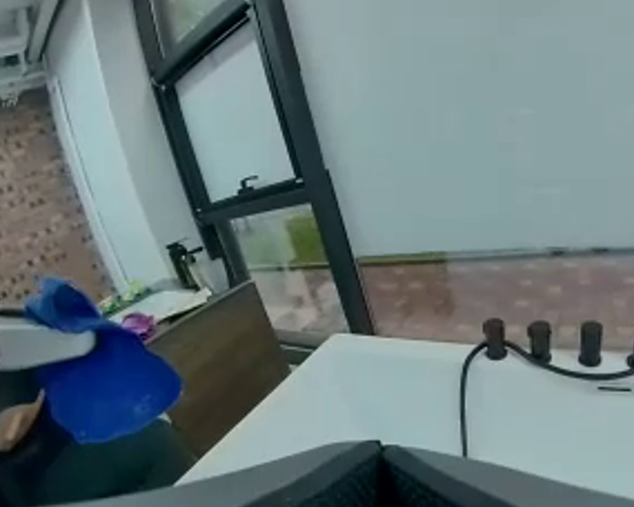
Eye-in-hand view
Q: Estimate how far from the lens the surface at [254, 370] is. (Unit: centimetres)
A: I'd estimate 113.3 cm.
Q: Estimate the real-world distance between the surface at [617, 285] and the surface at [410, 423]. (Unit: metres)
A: Around 0.816 m.
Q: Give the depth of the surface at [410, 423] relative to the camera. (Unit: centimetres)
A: Roughly 77.4 cm.
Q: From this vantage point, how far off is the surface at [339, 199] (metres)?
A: Roughly 1.383 m from the viewpoint.
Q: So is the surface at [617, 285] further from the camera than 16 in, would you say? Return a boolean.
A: true
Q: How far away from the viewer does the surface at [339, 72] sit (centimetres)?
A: That's 117.8 cm.
